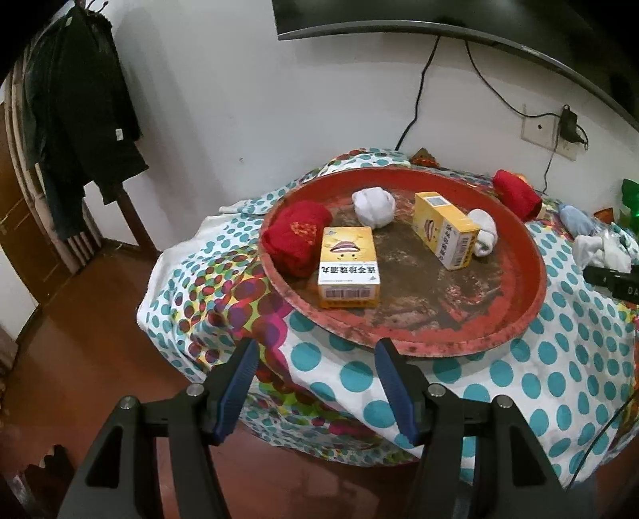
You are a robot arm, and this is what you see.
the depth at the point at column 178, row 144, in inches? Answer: 27.5
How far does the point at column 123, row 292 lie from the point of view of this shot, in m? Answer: 1.250
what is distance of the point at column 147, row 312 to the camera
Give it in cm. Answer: 42.1
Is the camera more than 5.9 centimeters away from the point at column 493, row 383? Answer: yes
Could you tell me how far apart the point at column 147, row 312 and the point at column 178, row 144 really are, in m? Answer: 0.636
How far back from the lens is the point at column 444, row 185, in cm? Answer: 33.4
